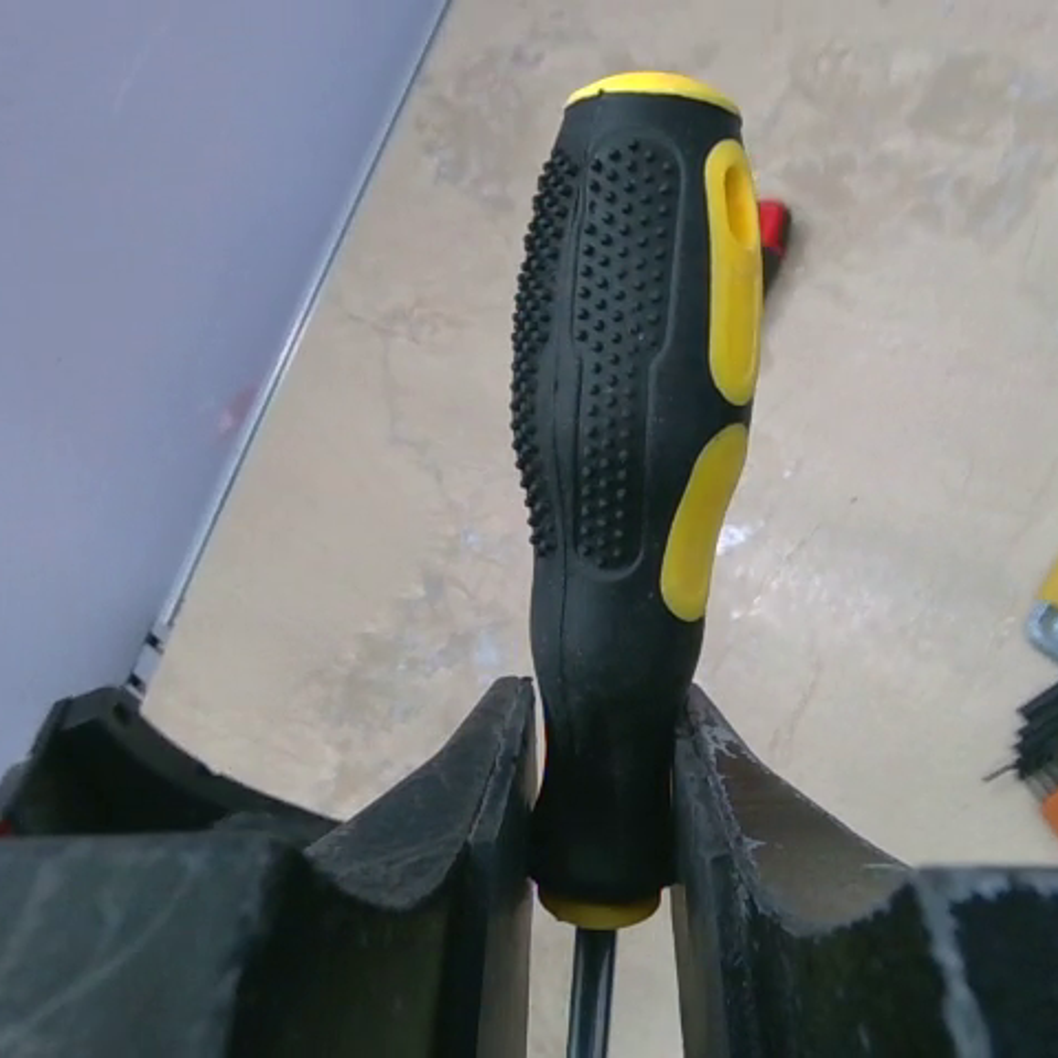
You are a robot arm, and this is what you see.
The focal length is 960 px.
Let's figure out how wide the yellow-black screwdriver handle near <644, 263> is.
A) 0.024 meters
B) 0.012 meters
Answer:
A) 0.024 meters
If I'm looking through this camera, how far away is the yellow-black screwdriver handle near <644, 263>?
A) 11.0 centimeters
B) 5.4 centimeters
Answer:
A) 11.0 centimeters
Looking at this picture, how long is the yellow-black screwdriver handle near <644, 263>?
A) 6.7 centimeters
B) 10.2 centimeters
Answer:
B) 10.2 centimeters
